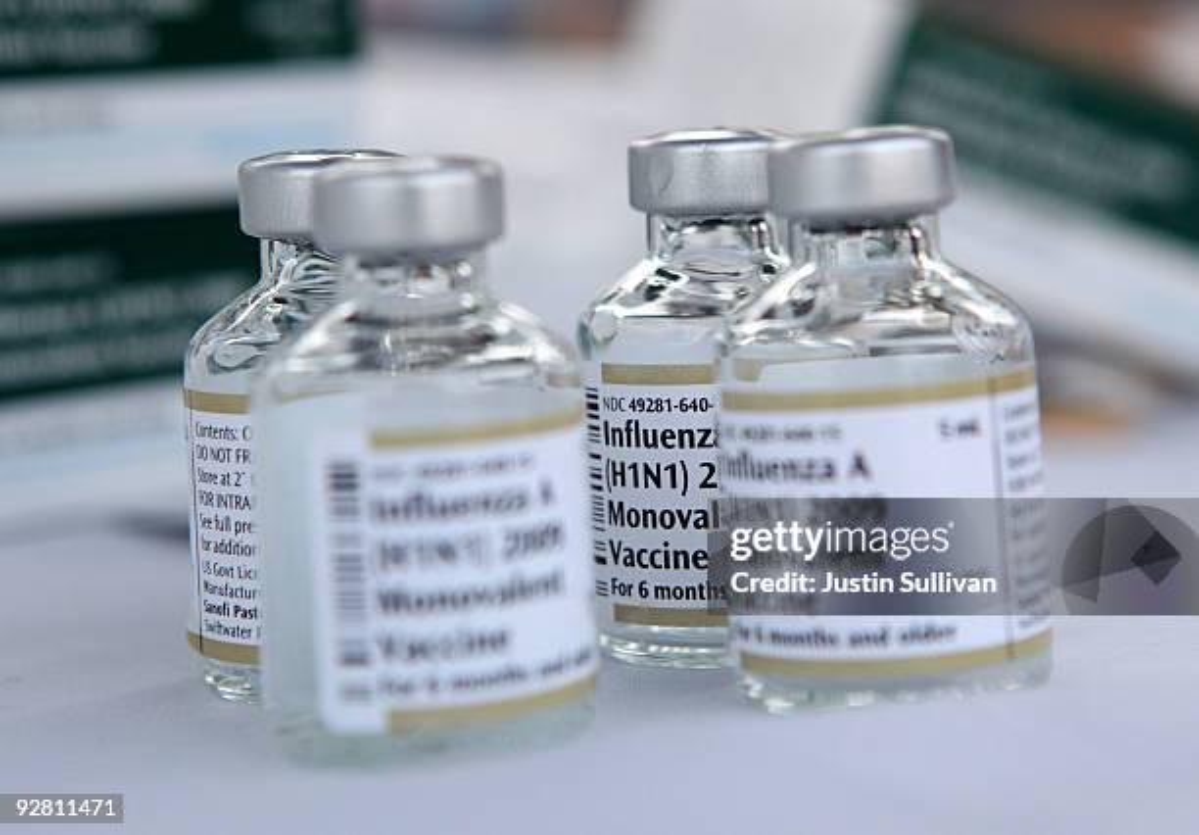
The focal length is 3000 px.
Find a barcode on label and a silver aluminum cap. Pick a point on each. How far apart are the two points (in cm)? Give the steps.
Barcode on label: at (347, 561), depth ~ 20.7 cm
Silver aluminum cap: at (410, 206), depth ~ 20.7 cm
Offset across the image ~ 2.5 cm
Depth offset = 20.7 - 20.7 = 0.0 cm
Straight-line distance = sqrt(offset across the image**2 + depth offset**2) = sqrt(2.5**2 + 0.0**2) = 2.5 cm
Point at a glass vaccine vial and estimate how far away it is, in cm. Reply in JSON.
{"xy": [424, 492], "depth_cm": 20.6}
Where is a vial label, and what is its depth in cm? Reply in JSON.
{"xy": [890, 465], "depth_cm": 21.6}
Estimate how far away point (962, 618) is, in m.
0.218
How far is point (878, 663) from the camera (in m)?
0.217
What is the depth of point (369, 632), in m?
0.207
